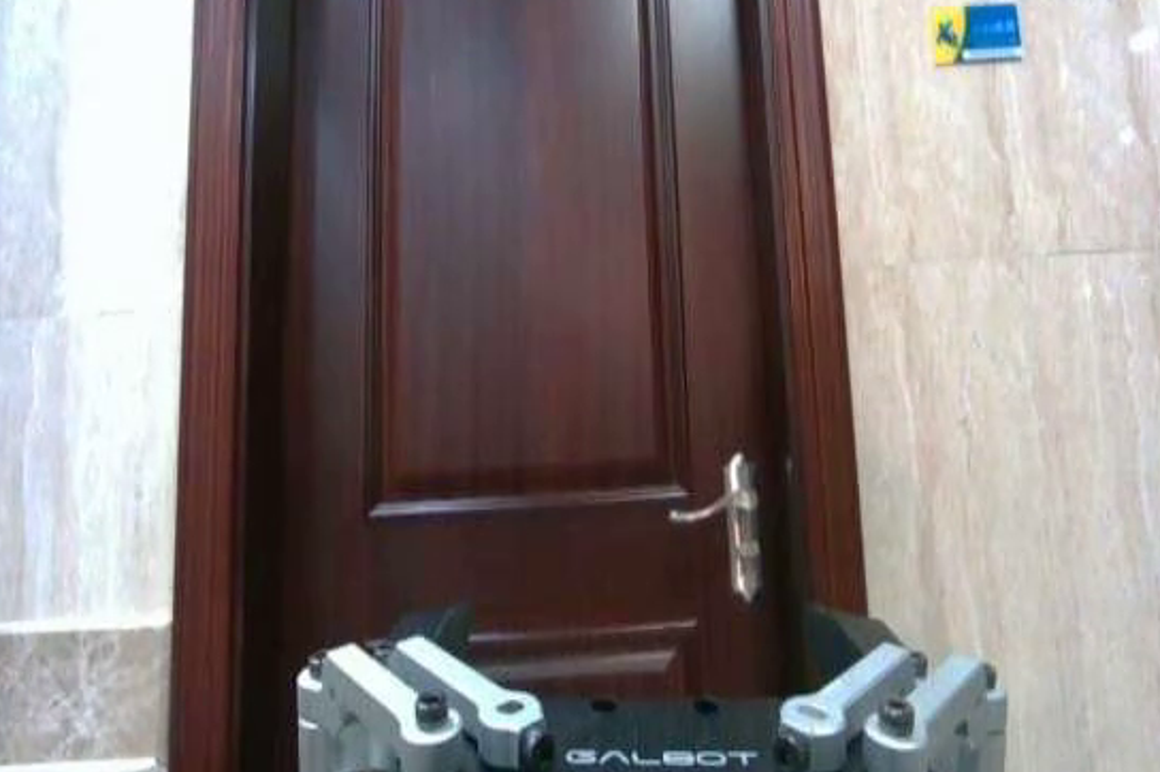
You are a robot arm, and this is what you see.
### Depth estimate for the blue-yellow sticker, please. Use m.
0.933

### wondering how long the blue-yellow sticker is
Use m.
0.120

